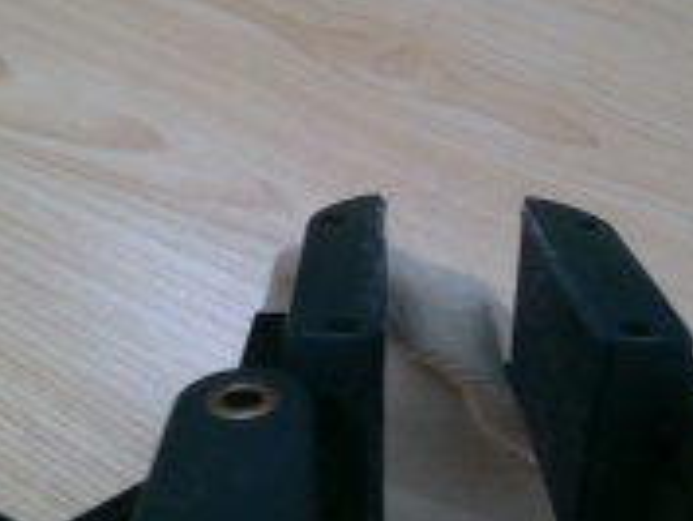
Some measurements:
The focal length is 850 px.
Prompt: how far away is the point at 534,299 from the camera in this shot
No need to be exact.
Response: 10cm.

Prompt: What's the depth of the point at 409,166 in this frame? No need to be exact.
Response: 21cm.

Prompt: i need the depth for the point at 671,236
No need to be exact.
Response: 20cm.

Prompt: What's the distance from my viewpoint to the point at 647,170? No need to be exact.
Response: 21cm.

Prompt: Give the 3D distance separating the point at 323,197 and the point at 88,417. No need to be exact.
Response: 7cm.

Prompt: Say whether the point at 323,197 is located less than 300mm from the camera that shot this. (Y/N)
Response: Y.

